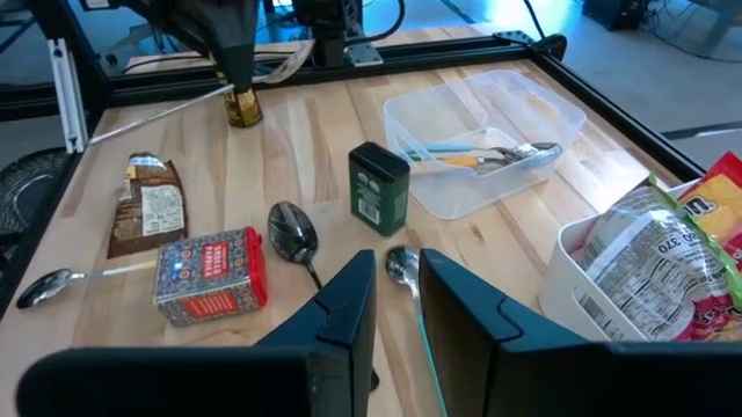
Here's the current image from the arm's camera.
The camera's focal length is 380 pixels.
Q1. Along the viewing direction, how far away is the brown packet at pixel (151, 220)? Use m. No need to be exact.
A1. It's about 0.40 meters away.

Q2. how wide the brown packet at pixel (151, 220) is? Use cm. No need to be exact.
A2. Close to 7 centimeters.

